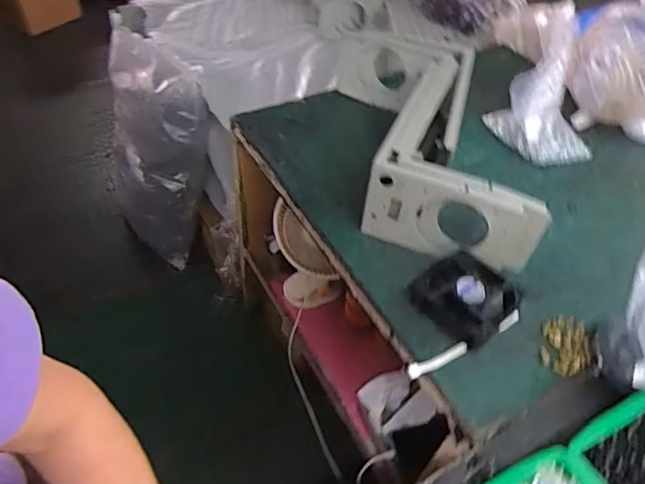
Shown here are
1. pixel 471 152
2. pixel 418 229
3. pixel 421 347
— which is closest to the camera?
pixel 421 347

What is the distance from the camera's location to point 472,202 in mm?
768

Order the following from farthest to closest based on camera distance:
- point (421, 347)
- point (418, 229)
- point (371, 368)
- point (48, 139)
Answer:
point (48, 139), point (371, 368), point (418, 229), point (421, 347)

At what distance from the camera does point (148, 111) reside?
1532mm

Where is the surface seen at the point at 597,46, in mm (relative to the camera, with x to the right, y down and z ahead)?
(575, -411, 1076)

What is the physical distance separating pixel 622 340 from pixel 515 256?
193mm

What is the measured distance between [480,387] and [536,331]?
0.133 m

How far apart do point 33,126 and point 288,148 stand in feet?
5.404

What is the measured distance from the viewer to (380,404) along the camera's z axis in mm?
1028

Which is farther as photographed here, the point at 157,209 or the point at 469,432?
the point at 157,209

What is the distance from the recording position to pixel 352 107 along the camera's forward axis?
115.3 centimetres

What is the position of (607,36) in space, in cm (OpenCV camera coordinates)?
(58.7, -42.4, 105.8)

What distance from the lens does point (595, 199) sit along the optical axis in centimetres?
109.7

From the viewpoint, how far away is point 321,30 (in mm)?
1777

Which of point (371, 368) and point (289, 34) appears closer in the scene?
point (371, 368)

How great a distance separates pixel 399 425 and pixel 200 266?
1081 mm

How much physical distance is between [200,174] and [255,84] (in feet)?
1.089

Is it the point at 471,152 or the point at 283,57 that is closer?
the point at 471,152

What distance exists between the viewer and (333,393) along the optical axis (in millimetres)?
1198

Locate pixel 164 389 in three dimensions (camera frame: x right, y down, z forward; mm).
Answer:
(-493, 458, 1596)

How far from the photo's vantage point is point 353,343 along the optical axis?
1.245 metres

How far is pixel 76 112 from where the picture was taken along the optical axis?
225.4 centimetres

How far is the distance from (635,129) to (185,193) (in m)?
1.276
